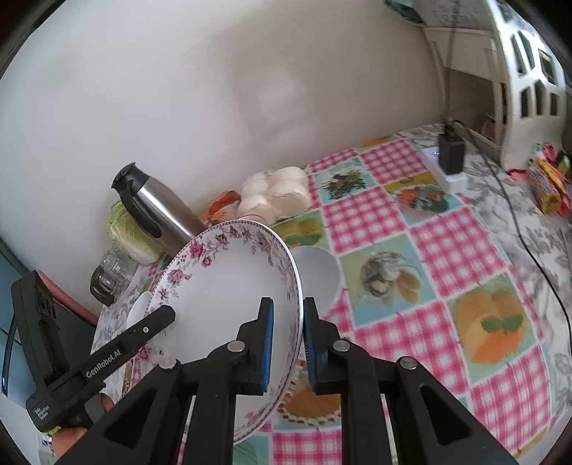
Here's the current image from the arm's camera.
- How far is the spot at 237,382 located from the spot at 237,236, in mm? Roughly is fine.
- 134 millimetres
- What distance separates the spot at 237,382 from the camera, in mm? Roughly is fine.
- 61 millimetres
- Checking: how far is the spot at 332,134 from my camera right now, in mm? Roughly is fine.
- 531 millimetres
- Estimate the extra distance from the camera to the spot at 114,239 compared with the spot at 413,265. Give it in mm. Roughly is fine.
- 198 millimetres
- Find the real distance, not the image one, between the spot at 346,277 and the spot at 413,265. Give it in mm. Roughly is fine.
- 98 millimetres
- Assess if the spot at 279,259 is at a larger distance from the camera than the spot at 346,277.
- nope
- Estimate how far from the lens the spot at 237,236 is. Give it in mm. Roughly is fine.
- 184 millimetres
- Report the point-to-point distance between the spot at 332,134 and the spot at 114,239. Give it in mm. Roughly is fine.
- 642 millimetres
